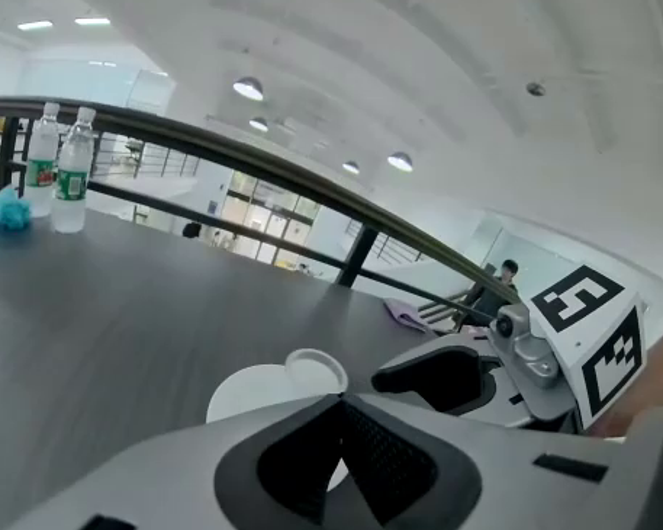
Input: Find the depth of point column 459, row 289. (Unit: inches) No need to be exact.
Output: 129
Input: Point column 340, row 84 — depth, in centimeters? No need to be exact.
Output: 407
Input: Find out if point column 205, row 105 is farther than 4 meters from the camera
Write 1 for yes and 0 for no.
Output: 1
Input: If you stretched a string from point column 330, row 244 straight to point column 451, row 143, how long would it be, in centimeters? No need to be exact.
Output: 455
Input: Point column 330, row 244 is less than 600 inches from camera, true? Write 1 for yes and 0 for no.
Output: 1
